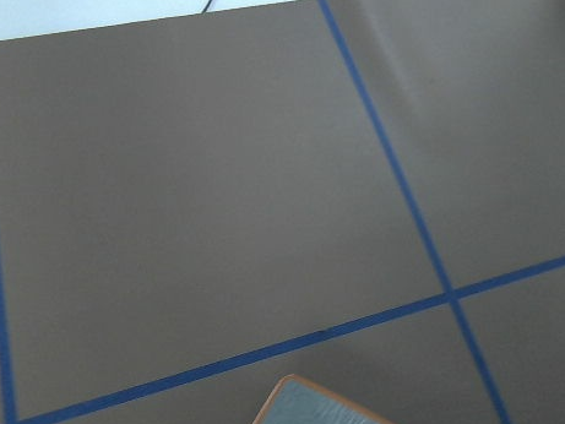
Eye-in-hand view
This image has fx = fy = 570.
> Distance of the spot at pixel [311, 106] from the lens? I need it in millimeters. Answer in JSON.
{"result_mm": 638}
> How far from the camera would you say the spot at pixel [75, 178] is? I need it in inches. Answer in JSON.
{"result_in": 22.0}
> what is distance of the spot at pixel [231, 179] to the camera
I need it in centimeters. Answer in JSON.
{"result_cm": 58.3}
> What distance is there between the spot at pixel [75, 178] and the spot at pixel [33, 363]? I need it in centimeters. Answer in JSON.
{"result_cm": 17.9}
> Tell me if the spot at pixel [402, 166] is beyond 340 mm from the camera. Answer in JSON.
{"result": true}
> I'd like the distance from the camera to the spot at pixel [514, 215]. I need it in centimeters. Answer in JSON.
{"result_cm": 61.2}
